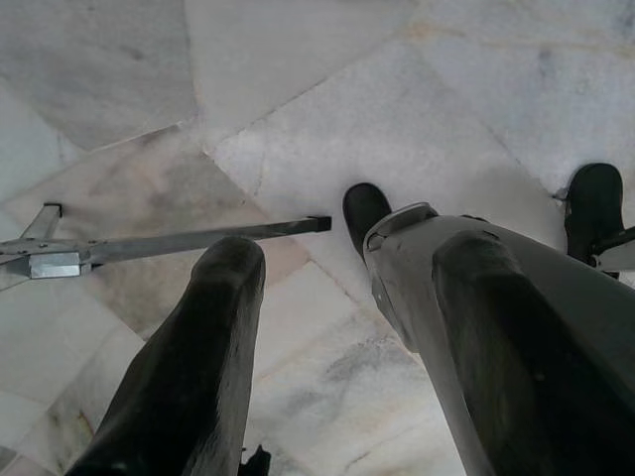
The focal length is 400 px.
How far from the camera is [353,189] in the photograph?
58.9cm

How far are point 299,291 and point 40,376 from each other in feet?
1.608

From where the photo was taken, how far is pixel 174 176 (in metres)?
0.609

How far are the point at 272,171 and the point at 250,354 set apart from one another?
52.8 cm

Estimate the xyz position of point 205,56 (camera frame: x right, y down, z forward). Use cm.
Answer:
(-16.3, -26.9, 57.2)

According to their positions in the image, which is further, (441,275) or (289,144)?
(289,144)

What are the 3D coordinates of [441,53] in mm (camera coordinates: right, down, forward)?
(174, -265, 556)

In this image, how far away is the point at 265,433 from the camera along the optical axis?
2.230 ft

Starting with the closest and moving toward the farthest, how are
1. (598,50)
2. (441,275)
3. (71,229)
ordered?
(441,275) < (598,50) < (71,229)

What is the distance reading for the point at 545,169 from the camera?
57.6 centimetres

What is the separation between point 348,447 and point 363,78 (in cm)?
59.3

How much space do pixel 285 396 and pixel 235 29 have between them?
57.4cm

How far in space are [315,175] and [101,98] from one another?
34.3cm

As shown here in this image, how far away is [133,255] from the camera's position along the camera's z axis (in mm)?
383

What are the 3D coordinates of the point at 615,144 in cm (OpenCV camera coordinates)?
(42.7, -13.9, 56.4)

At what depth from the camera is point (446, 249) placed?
96mm

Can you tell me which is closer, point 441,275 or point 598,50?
point 441,275

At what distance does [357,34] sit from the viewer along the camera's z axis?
55.6 cm

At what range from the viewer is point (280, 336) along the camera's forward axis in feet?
2.102

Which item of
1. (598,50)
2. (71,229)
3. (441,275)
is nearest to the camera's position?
(441,275)

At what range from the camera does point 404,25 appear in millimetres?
551

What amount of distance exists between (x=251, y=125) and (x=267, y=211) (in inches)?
5.14
